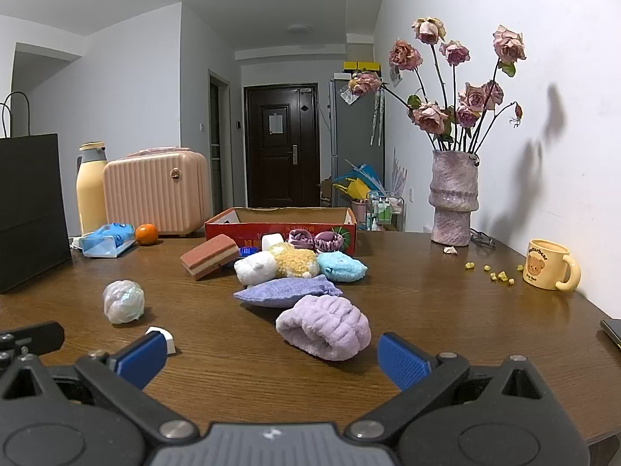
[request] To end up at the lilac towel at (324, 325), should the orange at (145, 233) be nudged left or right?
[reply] right
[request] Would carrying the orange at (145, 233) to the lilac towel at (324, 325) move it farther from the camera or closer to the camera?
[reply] closer
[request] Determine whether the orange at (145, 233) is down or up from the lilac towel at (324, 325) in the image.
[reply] up
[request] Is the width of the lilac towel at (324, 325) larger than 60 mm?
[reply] yes
